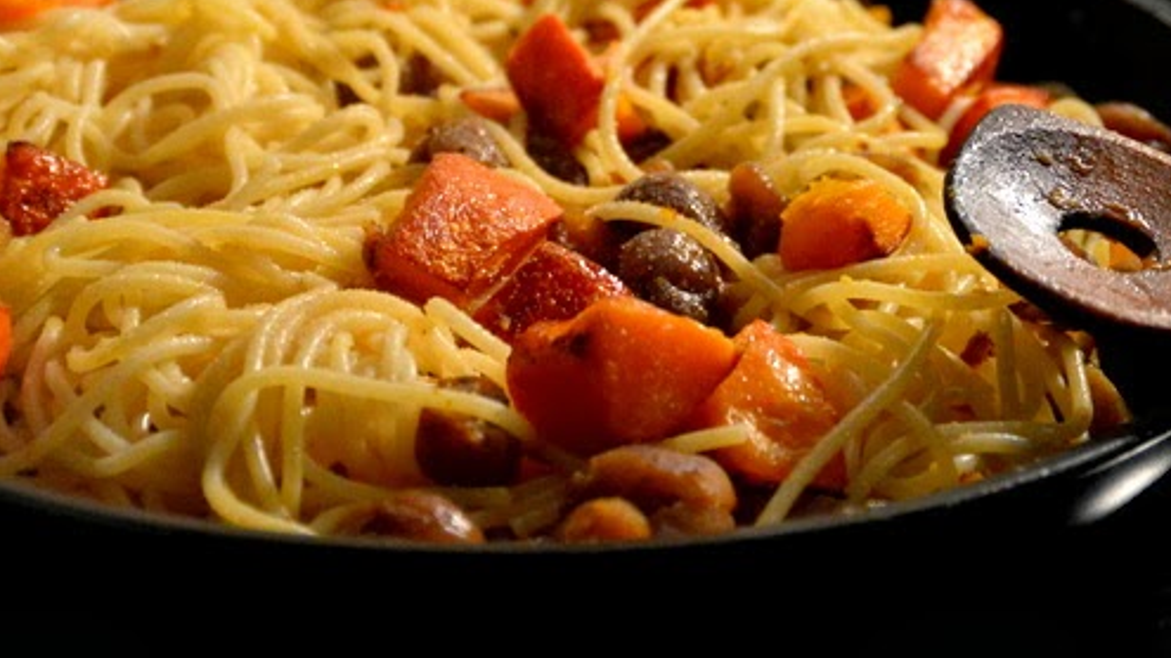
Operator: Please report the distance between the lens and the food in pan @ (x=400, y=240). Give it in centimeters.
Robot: 53.6 cm
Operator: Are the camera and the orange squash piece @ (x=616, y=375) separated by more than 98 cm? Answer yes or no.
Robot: no
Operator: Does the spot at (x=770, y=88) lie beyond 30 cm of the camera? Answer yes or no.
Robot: yes
